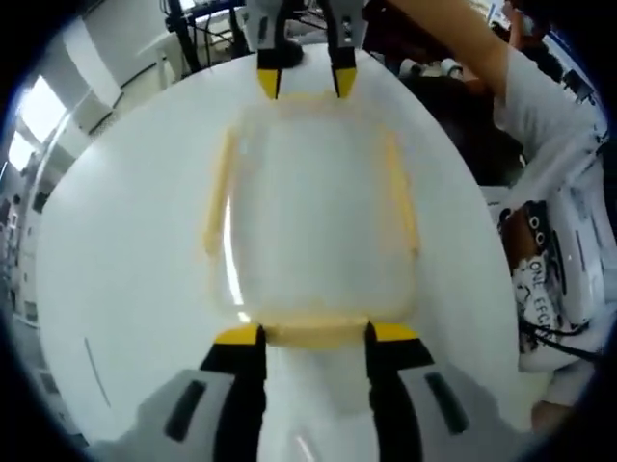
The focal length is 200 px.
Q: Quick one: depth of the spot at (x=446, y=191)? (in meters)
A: around 0.176 m
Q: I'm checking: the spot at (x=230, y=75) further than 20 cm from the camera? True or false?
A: true
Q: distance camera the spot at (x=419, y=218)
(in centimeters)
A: around 16.6 cm
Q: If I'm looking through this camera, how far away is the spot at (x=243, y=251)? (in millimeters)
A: around 132 mm
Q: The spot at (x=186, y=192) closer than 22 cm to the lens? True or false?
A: true
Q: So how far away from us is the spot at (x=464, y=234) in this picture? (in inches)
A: around 6.4 in
